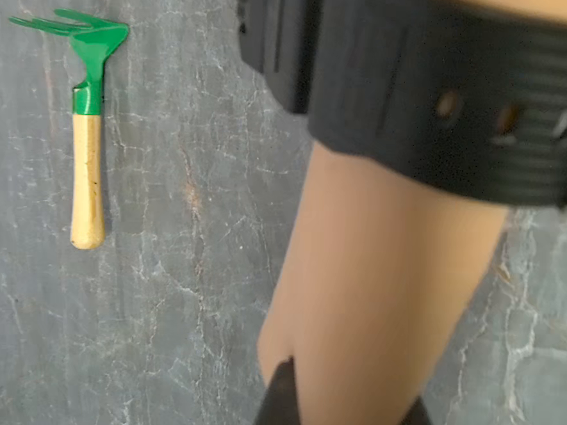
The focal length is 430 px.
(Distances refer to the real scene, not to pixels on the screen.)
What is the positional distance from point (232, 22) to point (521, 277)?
0.19 meters

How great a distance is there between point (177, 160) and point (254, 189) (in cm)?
6.5

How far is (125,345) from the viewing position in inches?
14.71

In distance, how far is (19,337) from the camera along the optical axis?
0.50 m

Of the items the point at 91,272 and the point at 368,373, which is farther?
the point at 91,272

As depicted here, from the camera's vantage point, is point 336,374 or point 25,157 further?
point 25,157

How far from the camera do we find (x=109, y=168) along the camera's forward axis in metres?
0.34

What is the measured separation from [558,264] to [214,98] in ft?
0.63

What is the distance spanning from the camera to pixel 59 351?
0.45 metres

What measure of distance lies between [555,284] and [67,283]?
383mm

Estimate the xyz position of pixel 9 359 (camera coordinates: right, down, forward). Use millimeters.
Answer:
(-289, 141, 529)

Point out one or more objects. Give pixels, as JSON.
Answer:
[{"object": "watch", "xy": [442, 81]}]

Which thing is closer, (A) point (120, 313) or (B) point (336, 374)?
(B) point (336, 374)

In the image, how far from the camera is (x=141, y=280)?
0.34 meters

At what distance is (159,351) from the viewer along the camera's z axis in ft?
1.13

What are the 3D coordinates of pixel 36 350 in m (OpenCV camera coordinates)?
(-0.239, 0.121, 0.480)

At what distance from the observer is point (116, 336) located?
37.8 centimetres

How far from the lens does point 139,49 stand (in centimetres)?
28.6
